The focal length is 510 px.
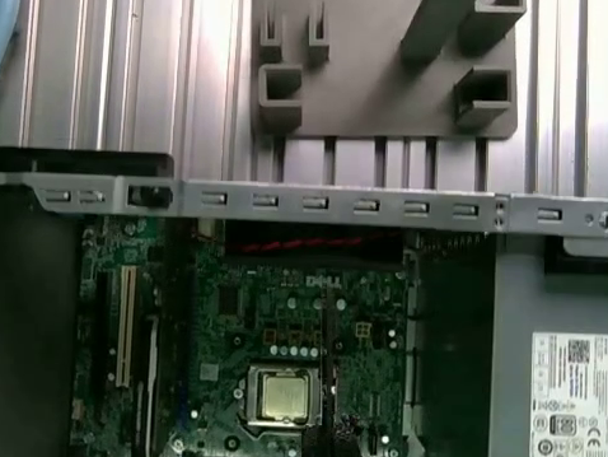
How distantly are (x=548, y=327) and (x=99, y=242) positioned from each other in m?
0.301

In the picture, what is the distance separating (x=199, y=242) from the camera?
14.74 inches

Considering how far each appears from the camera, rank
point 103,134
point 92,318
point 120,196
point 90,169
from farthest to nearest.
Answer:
point 103,134, point 92,318, point 90,169, point 120,196

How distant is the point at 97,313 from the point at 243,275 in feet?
0.361

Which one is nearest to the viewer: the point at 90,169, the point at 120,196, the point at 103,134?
the point at 120,196

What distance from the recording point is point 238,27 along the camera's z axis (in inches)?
15.85

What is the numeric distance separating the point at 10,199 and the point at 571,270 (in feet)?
0.892

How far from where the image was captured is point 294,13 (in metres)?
0.398

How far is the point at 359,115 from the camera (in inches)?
15.49

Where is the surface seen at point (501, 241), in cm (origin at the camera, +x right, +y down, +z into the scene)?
(9.2, 0.6, 23.6)

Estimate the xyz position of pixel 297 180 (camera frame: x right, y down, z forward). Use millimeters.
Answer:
(-6, -37, 393)

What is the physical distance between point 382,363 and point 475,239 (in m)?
0.145

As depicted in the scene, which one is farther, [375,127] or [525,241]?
[375,127]

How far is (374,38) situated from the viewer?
0.398 meters

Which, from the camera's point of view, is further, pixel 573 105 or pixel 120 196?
pixel 573 105

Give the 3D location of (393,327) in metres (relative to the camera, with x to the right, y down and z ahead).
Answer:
(0.066, 0.074, 0.373)

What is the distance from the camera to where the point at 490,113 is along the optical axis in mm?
367

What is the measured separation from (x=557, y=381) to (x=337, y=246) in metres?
0.120

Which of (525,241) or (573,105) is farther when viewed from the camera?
(573,105)

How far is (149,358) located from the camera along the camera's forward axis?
29.8cm

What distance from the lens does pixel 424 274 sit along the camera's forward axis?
1.205ft

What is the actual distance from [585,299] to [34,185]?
254 millimetres

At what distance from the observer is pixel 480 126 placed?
1.289 ft
